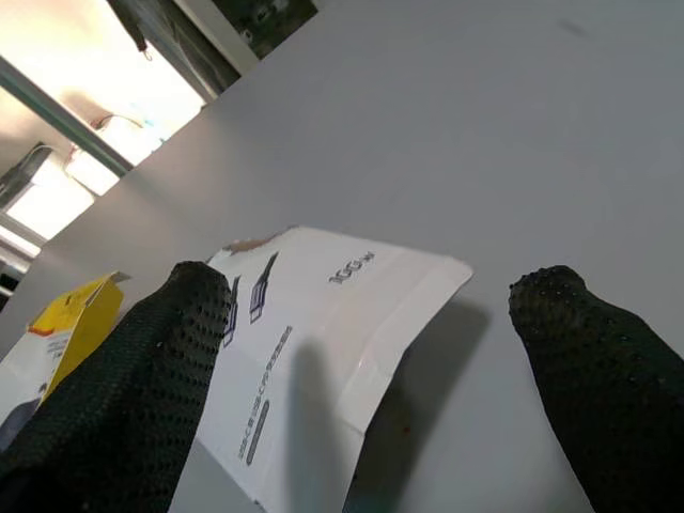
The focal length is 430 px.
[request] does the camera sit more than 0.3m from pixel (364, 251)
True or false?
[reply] false
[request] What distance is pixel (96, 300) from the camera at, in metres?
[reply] It's 0.302m away.
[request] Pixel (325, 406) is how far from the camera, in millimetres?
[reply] Around 118mm.
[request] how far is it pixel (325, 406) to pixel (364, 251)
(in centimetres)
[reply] That's roughly 6.3cm.
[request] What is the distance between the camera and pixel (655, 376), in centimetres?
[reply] Roughly 6.2cm from the viewpoint.
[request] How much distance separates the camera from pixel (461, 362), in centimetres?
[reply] Its depth is about 14.4cm.
